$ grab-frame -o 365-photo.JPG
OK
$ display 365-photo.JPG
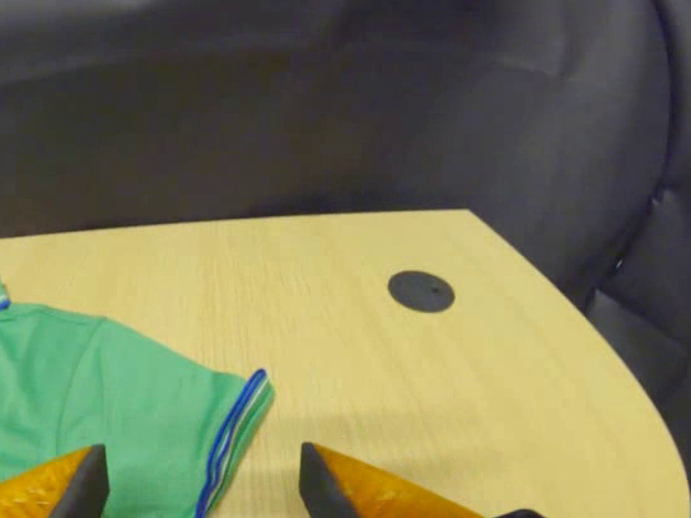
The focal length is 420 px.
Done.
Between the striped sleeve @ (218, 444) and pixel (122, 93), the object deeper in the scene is pixel (122, 93).
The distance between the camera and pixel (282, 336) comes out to 26.4 cm.
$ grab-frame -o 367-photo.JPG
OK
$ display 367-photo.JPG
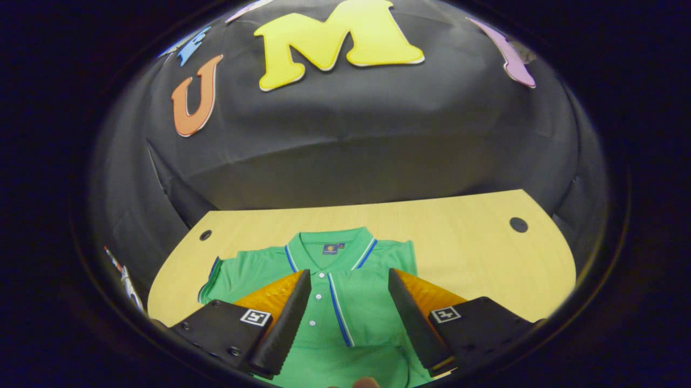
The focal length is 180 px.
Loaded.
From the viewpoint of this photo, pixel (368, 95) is 26.7 cm away.
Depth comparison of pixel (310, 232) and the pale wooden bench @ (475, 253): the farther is pixel (310, 232).
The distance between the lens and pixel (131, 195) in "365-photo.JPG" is 35.1 cm.
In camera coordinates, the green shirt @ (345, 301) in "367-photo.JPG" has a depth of 20.7 cm.
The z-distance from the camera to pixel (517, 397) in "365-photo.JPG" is 24.2 cm.
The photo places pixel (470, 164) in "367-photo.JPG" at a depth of 32.4 cm.
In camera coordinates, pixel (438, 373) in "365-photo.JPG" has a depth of 25.4 cm.
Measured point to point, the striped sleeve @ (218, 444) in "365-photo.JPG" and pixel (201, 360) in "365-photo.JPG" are 7.0 cm apart.
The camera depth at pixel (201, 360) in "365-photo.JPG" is 23.2 cm.
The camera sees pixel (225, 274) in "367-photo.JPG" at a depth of 26.3 cm.
